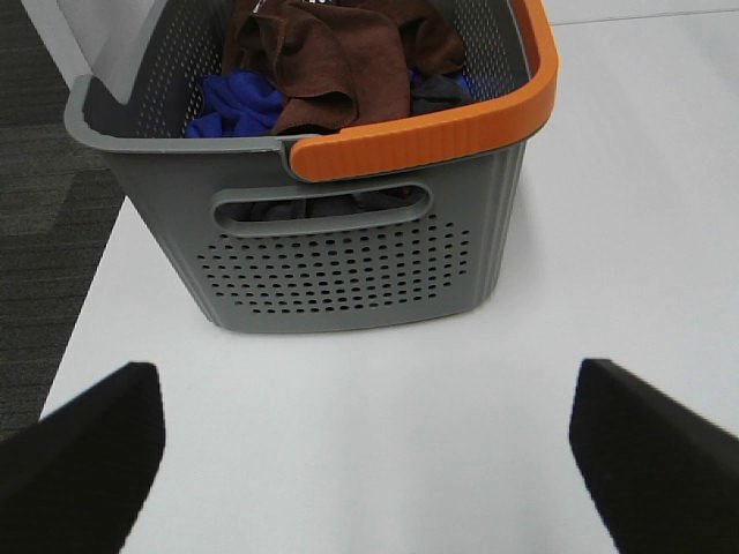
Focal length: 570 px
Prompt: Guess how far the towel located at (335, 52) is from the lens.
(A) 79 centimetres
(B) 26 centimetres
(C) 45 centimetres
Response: C

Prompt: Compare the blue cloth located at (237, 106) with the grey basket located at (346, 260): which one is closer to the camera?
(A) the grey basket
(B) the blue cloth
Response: A

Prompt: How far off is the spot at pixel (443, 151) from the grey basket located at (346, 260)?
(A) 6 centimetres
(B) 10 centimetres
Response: B

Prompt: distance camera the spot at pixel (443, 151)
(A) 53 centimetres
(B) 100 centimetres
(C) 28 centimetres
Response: C

